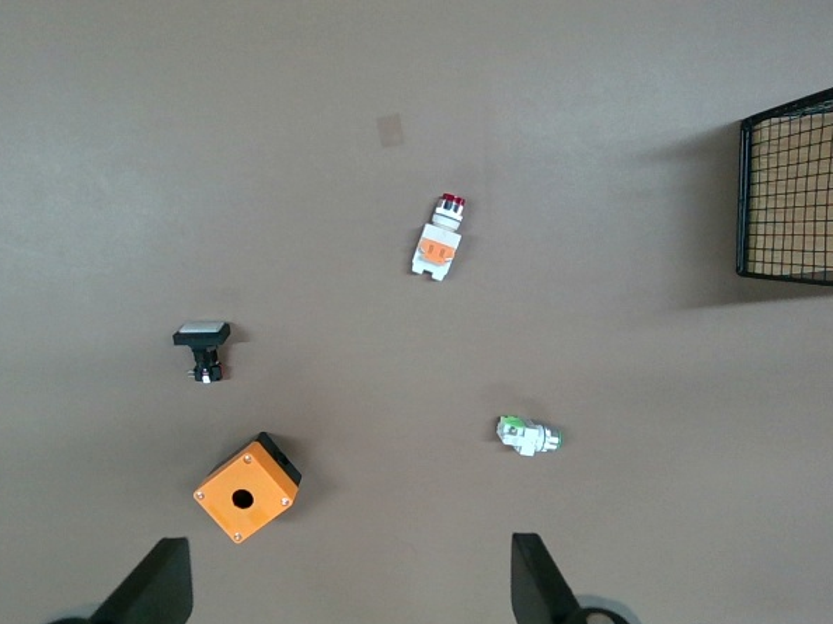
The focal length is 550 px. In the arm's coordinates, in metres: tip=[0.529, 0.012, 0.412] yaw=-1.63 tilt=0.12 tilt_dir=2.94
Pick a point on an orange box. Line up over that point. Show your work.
Orange box: pixel (254, 484)
Where the gripper would land: (385, 321)
Gap right in the picture ≈ -0.134 m
Gap up in the picture ≈ -0.152 m
Picture right, in the arm's axes = (cos(yaw), sin(yaw)) = (cos(-1.63), sin(-1.63)) = (-0.059, -0.998)
Picture up, in the arm's axes = (-sin(yaw), cos(yaw)) = (0.998, -0.059)
Move = gap right × picture right + gap up × picture up = -0.134 × (-0.059, -0.998) + (-0.152) × (0.998, -0.059) = (-0.144, 0.143) m
New position = tip + move = (0.529, 0.012) + (-0.144, 0.143) = (0.385, 0.155) m
Length of the move = √((-0.144)² + 0.143²) = 0.203 m
Lined up before the move (within 0.02 m)? 0.203 ≥ 0.02, so no
